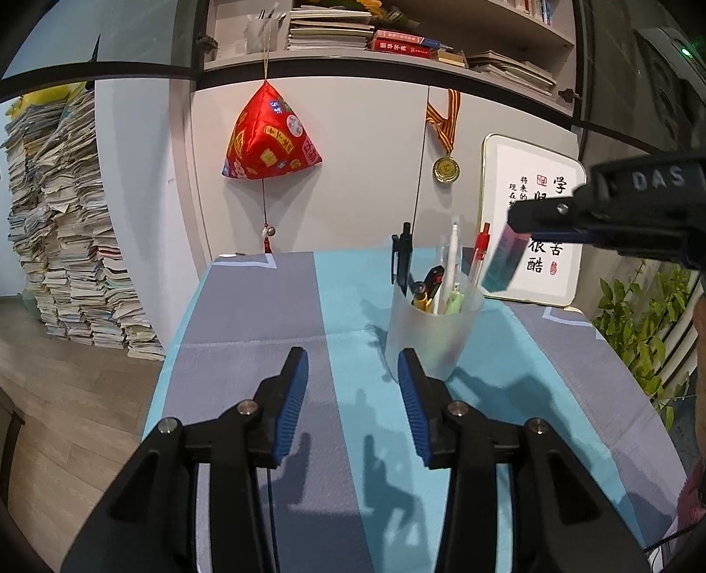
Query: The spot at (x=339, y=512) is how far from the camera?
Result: Roughly 14.6 cm from the viewpoint.
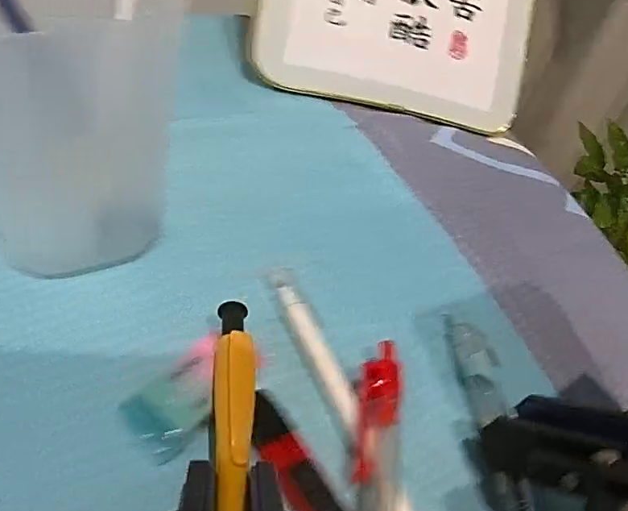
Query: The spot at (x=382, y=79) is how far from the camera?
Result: Roughly 30.8 cm from the viewpoint.
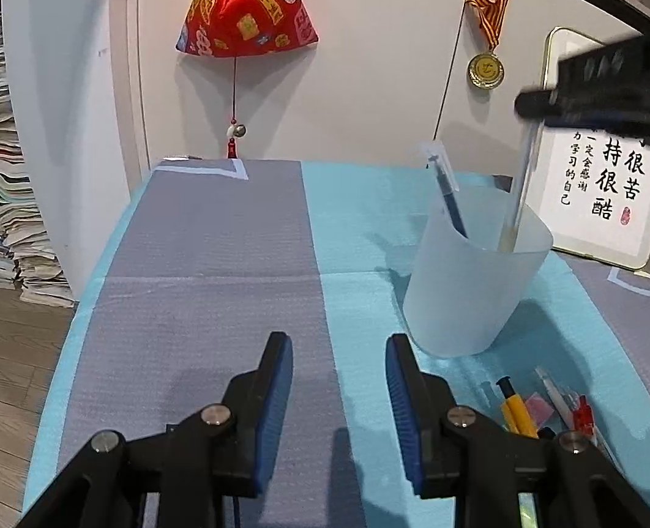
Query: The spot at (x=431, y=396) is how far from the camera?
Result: Roughly 8.4 cm from the viewpoint.
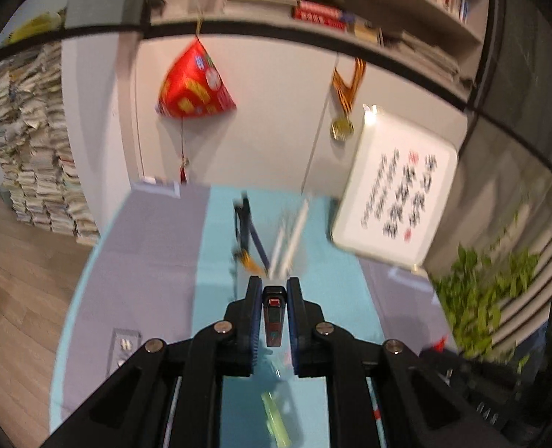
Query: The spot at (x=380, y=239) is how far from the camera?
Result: Roughly 35.5 cm from the viewpoint.
